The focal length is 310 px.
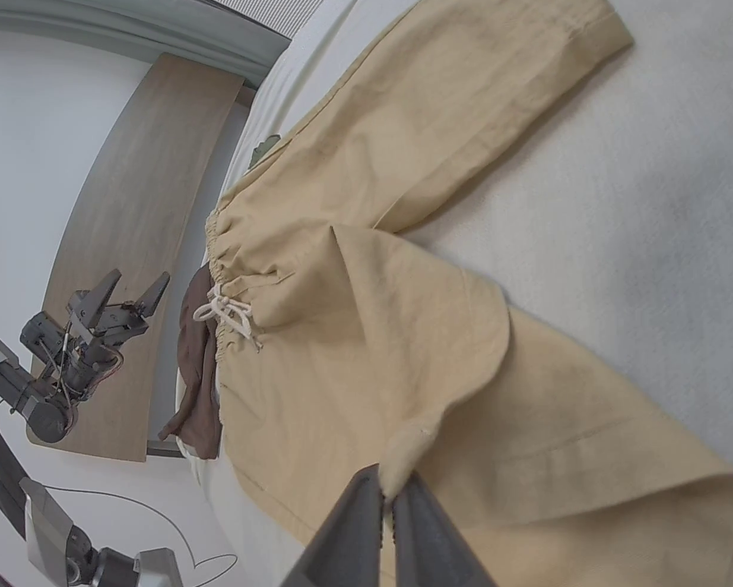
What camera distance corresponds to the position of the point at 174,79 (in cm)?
98.5

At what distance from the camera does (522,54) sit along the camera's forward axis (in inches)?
5.06

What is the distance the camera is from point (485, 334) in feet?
0.338

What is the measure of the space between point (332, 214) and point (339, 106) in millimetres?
107

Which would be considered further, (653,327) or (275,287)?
(275,287)

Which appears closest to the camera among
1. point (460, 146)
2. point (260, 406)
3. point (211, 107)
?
point (460, 146)

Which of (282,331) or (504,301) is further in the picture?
(282,331)

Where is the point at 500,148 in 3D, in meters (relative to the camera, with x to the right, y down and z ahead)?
(0.060, -0.066, 0.124)

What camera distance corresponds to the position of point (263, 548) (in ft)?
0.797

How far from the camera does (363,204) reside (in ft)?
0.646

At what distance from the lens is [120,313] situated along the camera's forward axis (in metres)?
0.348

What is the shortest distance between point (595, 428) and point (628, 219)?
0.069 m

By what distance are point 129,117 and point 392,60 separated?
1.203 metres

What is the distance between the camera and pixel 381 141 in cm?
21.9

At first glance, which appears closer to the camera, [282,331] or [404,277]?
[404,277]

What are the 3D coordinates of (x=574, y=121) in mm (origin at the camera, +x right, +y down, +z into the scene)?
(86, -73, 103)

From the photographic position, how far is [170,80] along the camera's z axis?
0.974 meters

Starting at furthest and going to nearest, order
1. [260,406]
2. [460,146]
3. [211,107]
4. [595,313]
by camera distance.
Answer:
[211,107], [260,406], [460,146], [595,313]

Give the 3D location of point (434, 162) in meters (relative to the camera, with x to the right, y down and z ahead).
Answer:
(0.036, -0.071, 0.157)

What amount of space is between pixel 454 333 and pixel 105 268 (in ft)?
3.575

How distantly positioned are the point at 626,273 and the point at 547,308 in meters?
0.030

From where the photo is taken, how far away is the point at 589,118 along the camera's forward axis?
0.098m

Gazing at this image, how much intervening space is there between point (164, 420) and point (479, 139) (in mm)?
1068
